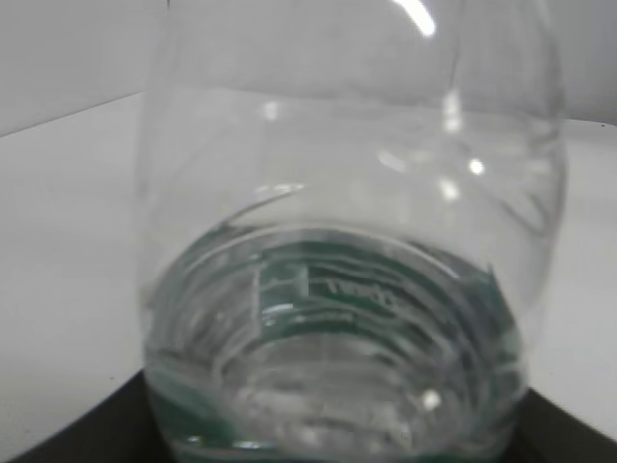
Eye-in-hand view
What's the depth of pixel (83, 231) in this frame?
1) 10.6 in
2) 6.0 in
1) 10.6 in

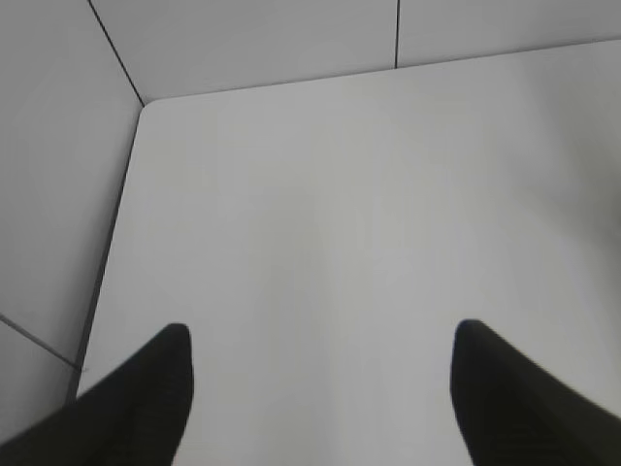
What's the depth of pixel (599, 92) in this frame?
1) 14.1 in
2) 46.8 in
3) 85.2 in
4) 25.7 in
4) 25.7 in

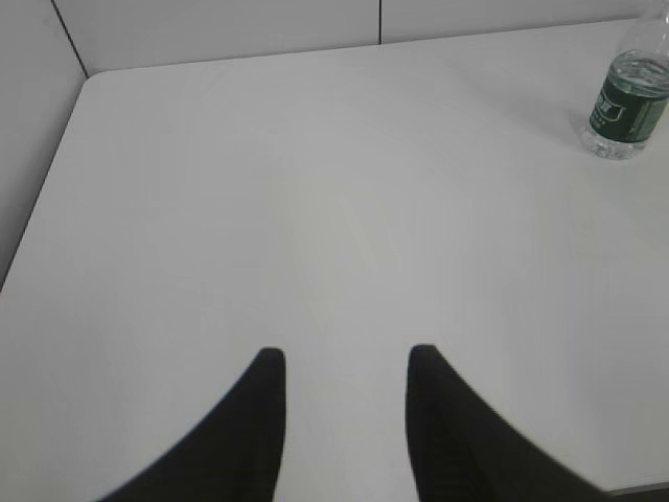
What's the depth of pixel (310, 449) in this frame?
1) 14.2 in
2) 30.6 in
1) 14.2 in

